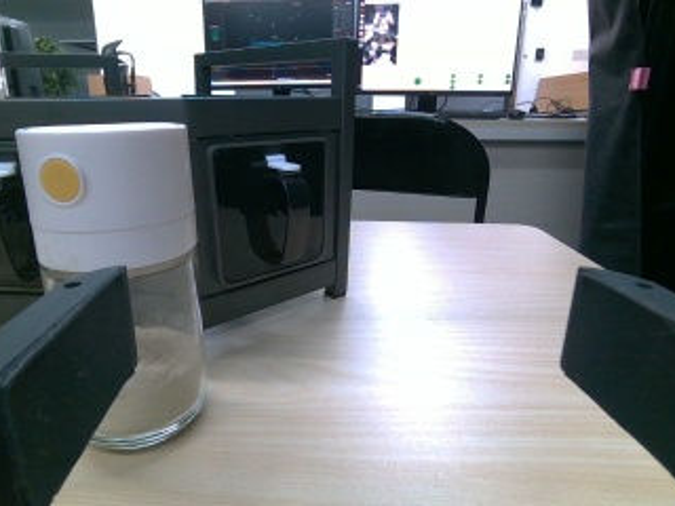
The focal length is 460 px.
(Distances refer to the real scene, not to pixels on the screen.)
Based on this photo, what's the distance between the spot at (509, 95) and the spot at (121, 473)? It's about 194.0 centimetres.
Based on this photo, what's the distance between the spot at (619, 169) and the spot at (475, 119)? It's about 52.6 centimetres.
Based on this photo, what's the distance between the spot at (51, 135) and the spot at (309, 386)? It's about 14.6 centimetres.
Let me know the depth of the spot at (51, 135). It's roughly 13.3 centimetres from the lens.
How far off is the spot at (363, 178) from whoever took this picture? About 107.8 centimetres.
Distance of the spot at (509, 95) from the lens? The camera is 181.5 centimetres from the spot at (509, 95).
